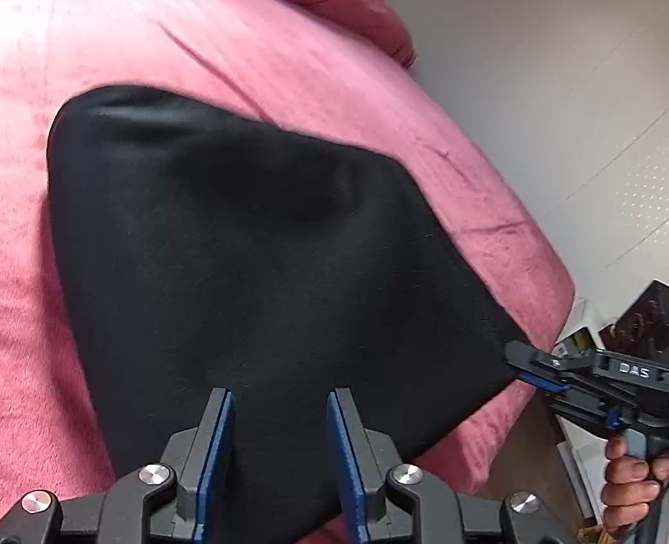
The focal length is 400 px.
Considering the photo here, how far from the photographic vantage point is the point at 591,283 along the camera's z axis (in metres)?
1.62

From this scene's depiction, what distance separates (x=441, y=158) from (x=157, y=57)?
0.63m

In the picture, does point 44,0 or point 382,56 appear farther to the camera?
point 382,56

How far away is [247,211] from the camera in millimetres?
200

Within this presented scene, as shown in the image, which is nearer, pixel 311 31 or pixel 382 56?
pixel 311 31

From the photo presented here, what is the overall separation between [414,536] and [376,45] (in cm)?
159.6

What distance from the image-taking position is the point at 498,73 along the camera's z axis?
5.746 feet

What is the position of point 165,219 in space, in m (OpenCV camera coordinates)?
(-0.077, -0.025, 0.170)

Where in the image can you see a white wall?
(610,99)

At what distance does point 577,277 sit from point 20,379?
6.620ft

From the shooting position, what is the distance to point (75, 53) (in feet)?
0.95

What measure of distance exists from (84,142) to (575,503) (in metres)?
2.48

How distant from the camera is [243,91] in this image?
1.409 feet

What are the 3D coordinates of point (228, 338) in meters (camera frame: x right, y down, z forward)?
(-0.044, 0.028, 0.161)

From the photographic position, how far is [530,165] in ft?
5.69

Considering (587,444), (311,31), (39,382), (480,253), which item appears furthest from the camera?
(587,444)

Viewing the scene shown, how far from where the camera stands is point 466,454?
349 millimetres

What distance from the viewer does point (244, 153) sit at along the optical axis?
21.1 centimetres
